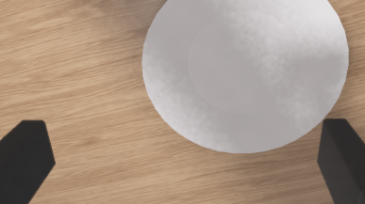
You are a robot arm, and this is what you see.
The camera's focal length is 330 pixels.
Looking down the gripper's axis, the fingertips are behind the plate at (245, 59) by 277 millimetres.
